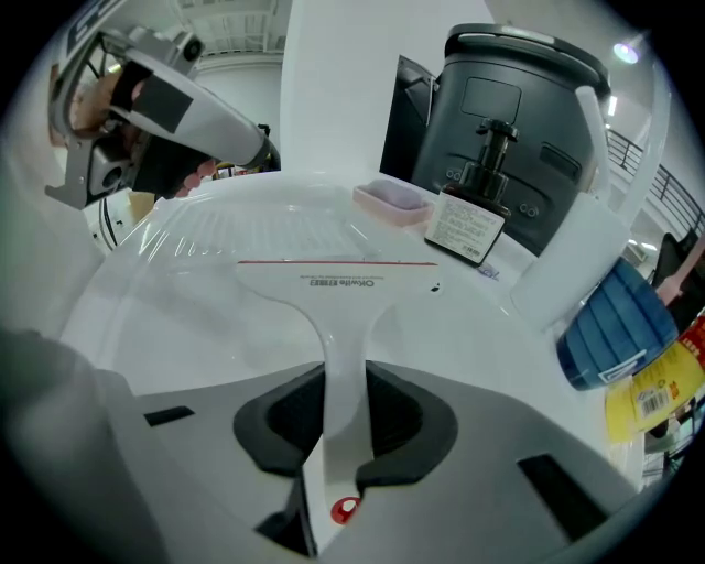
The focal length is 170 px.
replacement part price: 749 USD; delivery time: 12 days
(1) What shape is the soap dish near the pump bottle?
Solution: Rectangular with rounded corners
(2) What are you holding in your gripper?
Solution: A white squeegee
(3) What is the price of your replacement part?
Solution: 749 USD
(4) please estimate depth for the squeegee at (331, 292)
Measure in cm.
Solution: ~9.9 centimeters
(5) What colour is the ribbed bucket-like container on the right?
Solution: Blue
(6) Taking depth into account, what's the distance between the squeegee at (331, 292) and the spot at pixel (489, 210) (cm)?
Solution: ~14.8 centimeters
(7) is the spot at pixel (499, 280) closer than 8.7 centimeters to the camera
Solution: no
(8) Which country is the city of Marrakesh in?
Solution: Morocco
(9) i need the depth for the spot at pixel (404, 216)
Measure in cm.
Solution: ~19.7 centimeters
